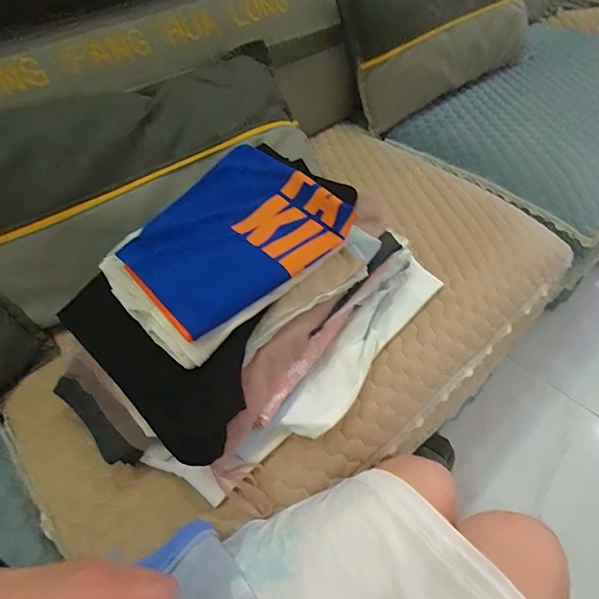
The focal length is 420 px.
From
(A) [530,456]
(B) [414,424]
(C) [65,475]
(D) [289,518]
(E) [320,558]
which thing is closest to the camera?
(E) [320,558]

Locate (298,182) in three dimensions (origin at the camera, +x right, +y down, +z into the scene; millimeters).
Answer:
(-1, -158, 563)

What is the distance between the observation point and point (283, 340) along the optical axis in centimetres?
50.7

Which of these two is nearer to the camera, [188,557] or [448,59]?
[188,557]

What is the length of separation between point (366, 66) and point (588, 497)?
3.516 feet

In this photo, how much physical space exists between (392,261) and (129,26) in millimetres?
711

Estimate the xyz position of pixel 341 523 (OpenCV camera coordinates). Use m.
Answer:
(0.041, 0.215, 0.401)

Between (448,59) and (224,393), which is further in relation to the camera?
(448,59)

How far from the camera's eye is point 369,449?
0.56 meters

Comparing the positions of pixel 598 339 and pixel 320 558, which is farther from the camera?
pixel 598 339

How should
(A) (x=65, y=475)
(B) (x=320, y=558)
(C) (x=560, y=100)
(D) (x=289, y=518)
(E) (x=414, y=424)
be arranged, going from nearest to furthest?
(B) (x=320, y=558)
(D) (x=289, y=518)
(A) (x=65, y=475)
(E) (x=414, y=424)
(C) (x=560, y=100)

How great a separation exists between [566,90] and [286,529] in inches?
51.87

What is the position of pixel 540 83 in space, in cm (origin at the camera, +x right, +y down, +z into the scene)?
(67.5, -60.3, 117.0)

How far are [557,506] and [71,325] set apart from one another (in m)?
1.02

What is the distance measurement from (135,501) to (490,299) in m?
0.60

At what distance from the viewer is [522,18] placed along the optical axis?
1187 millimetres

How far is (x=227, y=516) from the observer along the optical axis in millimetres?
491

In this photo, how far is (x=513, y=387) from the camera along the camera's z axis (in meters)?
1.02

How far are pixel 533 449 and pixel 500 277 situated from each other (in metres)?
0.50

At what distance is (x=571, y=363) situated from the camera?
42.27 inches

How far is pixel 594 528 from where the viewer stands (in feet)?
2.78

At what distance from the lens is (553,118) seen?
1.03 m

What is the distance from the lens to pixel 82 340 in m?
0.61
